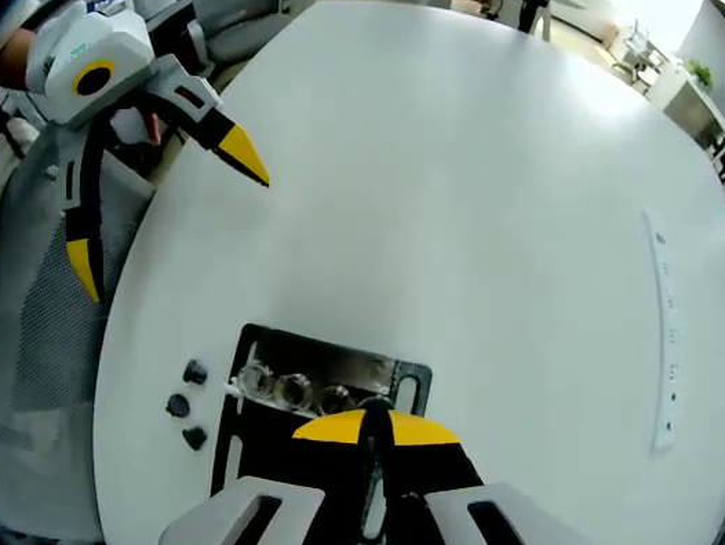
[request] Let me know the depth of pixel (550,333).
[reply] ~0.200m
[request] Is pixel (144,210) nearer than 0.1m to the camera or not? Write 1 for yes and 0 for no.
[reply] 0
[request] How far does pixel (383,331) lie from the point of view of this shot?
[reply] ~0.204m
[request] Which is at less depth: pixel (360,120) or pixel (332,306)?
[reply] pixel (332,306)
[request] Which of pixel (166,238) or pixel (477,418) is the shorter distance from the camera?
[reply] pixel (477,418)
